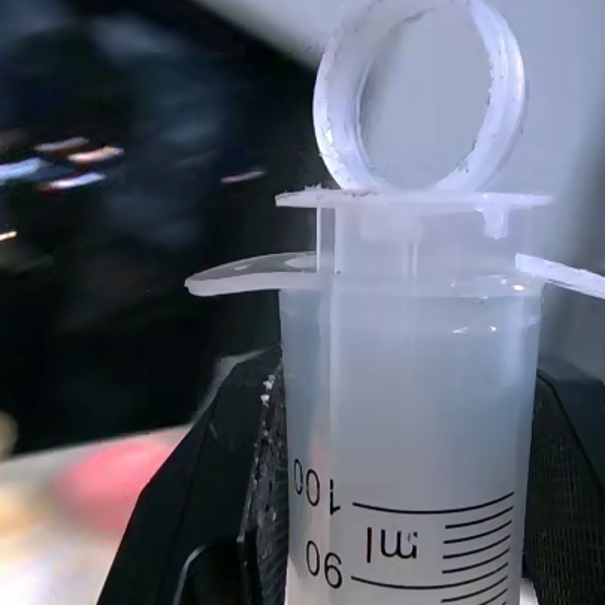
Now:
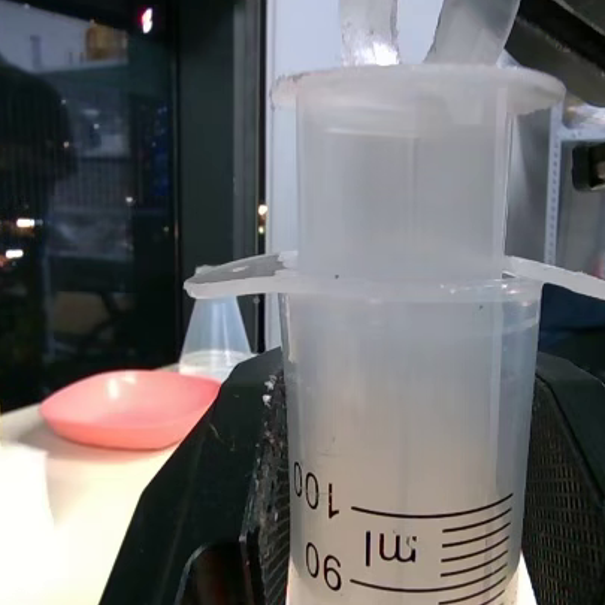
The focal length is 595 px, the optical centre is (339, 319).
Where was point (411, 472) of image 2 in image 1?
moved
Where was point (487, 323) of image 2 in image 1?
moved
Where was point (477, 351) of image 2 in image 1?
moved
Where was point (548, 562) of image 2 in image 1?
on the gripper
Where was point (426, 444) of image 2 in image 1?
moved
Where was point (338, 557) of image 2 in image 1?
moved
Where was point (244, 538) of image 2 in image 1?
on the gripper
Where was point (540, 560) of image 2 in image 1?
on the gripper
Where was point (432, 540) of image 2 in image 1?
moved
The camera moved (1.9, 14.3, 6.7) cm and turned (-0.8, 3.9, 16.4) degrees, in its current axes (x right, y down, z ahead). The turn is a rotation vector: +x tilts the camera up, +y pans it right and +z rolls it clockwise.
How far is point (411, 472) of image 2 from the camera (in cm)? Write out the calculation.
Same point in image 1: it moved, so can't triangulate
Depth by eye ≈ 7.3 cm
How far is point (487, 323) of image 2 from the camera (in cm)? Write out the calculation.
Same point in image 1: it moved, so can't triangulate
Depth by eye ≈ 7.2 cm
